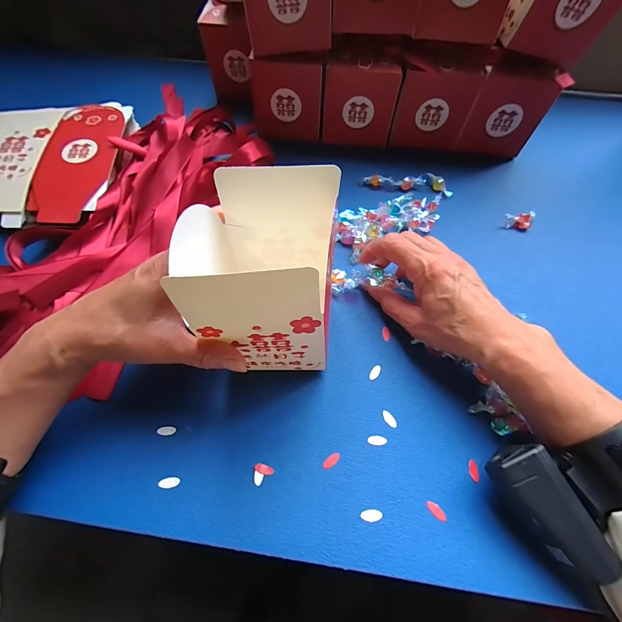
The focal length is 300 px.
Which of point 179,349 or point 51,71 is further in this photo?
point 51,71

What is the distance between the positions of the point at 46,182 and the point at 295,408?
0.336m

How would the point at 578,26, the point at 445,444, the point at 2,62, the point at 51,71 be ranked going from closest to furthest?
the point at 445,444 < the point at 578,26 < the point at 2,62 < the point at 51,71

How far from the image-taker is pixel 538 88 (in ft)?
1.069

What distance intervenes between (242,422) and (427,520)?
0.465 ft

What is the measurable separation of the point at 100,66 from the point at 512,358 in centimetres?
74.5

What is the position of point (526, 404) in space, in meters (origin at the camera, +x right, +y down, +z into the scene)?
(0.142, 0.062, 0.200)

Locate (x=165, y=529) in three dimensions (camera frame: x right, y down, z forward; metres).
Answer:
(-0.092, 0.138, 0.192)

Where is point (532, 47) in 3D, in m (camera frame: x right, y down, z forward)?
(0.219, -0.261, 0.302)

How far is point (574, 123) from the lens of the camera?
44.8 cm

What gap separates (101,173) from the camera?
0.316 m

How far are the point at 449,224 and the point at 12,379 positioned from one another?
1.241 feet

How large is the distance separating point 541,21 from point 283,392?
0.416m

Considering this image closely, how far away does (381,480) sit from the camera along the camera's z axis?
0.697ft

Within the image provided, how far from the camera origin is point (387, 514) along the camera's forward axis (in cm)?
20.0

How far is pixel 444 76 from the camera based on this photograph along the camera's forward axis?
324 millimetres

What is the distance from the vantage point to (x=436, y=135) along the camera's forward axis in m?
0.374

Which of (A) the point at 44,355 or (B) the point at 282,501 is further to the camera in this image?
(B) the point at 282,501

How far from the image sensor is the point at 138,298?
0.185 m

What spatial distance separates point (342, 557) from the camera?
18.5cm

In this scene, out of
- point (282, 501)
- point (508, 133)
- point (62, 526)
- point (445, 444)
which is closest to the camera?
point (282, 501)

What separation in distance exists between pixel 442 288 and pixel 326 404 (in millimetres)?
125

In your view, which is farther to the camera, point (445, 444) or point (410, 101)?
point (410, 101)
